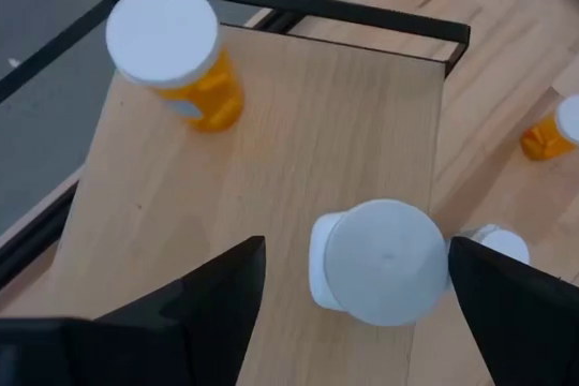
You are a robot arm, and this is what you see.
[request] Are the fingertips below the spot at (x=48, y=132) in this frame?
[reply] yes
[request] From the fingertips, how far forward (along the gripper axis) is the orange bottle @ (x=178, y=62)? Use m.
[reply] about 0.050 m
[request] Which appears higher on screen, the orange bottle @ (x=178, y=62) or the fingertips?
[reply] the orange bottle @ (x=178, y=62)
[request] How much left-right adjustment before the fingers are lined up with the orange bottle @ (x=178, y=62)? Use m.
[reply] 0.071 m left
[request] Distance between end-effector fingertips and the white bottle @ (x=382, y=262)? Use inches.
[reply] about 0.2 in
